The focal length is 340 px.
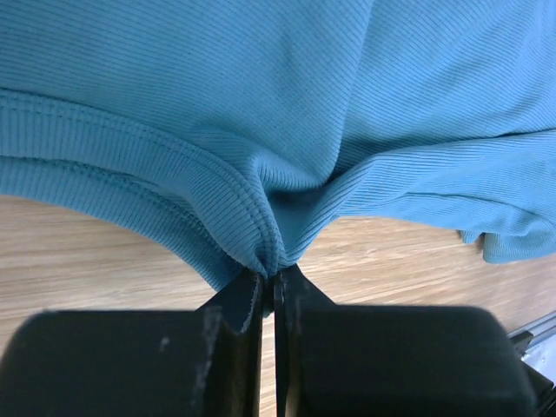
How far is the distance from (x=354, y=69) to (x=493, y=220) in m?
0.20

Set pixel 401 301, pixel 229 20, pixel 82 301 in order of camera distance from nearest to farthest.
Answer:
pixel 229 20
pixel 82 301
pixel 401 301

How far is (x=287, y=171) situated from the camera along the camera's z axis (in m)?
0.14

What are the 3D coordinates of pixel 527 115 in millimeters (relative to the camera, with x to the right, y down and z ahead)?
(136, -52, 184)

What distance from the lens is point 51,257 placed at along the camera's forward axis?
125 millimetres

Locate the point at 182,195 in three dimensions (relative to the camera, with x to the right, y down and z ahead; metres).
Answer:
(-0.036, -0.006, 0.127)

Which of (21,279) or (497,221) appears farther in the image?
(497,221)

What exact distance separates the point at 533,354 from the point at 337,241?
65.2cm

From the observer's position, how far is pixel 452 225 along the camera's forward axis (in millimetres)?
244

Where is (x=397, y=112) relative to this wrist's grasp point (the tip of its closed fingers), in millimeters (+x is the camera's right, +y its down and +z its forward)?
(57, -63, 5)

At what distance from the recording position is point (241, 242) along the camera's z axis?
4.67 inches

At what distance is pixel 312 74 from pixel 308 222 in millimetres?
59

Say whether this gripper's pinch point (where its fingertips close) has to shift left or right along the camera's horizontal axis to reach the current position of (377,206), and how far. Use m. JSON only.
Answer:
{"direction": "right", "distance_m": 0.060}

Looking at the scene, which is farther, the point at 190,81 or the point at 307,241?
the point at 307,241

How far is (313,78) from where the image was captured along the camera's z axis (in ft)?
0.40

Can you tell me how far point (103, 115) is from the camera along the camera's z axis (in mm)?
110

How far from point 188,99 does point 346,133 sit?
2.75 inches

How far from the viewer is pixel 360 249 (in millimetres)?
223

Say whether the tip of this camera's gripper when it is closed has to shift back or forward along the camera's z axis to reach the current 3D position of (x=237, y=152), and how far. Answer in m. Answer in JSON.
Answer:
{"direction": "back", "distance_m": 0.020}

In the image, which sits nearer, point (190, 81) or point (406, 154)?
point (190, 81)

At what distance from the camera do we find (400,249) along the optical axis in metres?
0.25

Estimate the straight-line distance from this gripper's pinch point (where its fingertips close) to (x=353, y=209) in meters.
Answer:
0.06

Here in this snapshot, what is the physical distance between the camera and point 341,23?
11.2cm

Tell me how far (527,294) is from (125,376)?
56.9 centimetres

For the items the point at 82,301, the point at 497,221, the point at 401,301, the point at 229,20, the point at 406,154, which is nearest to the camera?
the point at 229,20

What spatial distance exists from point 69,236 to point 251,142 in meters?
0.08

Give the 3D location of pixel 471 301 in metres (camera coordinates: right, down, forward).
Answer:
(0.208, 0.099, 0.365)
